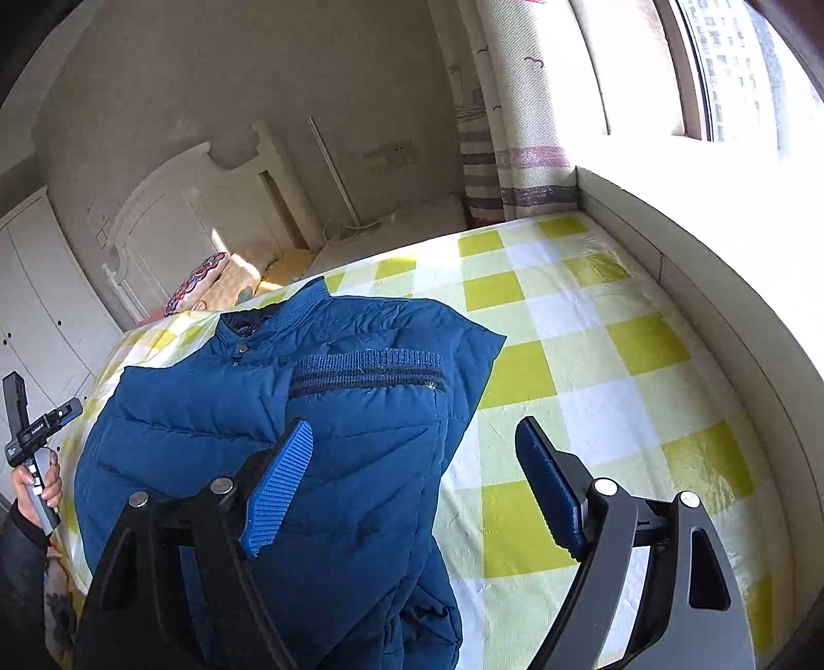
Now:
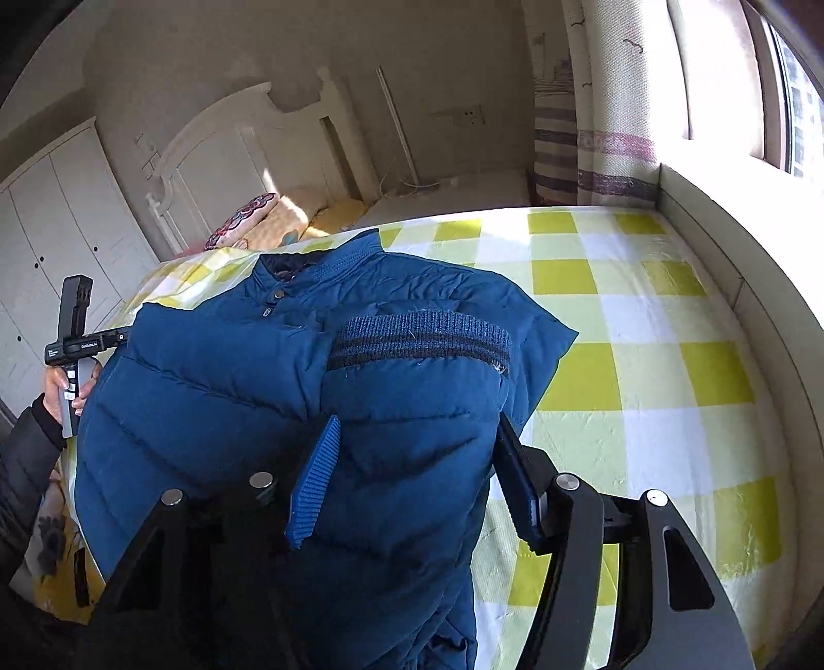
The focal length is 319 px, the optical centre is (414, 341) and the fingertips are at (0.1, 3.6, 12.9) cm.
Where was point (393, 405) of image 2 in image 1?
[349, 422]
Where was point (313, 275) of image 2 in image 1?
[271, 327]
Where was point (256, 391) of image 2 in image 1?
[234, 425]
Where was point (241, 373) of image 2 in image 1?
[220, 412]
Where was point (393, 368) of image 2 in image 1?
[348, 395]
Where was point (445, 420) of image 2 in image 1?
[393, 431]
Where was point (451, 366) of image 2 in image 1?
[392, 391]
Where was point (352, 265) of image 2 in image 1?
[304, 312]
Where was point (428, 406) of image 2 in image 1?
[378, 422]
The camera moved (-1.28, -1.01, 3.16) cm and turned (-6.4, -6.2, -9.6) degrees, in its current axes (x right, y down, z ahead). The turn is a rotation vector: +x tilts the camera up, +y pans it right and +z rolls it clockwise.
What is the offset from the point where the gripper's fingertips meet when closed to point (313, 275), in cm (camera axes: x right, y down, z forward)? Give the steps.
Match in image 1: (271, 327)
Lens distortion: small
Corrected for the turn = (271, 327) rotated by (6.4, 6.2, 9.6) degrees = (316, 272)
Disparity in x = 316 - 313 = 3 px, too small to triangulate
Depth ~ 30.0 cm
Right of the camera ~ -10.0 cm
Down from the camera ~ -6.5 cm
From the fingertips = (right, down, depth) - fingertips = (-10.0, -6.5, 30.0) - (0.1, 3.6, 12.9) = (-10.1, -10.1, 17.1) cm
Between the fingers? no
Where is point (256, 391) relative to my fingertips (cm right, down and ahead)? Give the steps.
Match in image 1: (234, 425)
Lens distortion: too large to triangulate
Depth ~ 15.4 cm
Right of the camera ~ -8.4 cm
Down from the camera ~ 2.7 cm
From the fingertips = (right, down, depth) - fingertips = (-8.4, 2.7, 15.4) - (0.1, 3.6, 12.9) = (-8.5, -0.9, 2.5) cm
Between the fingers? no
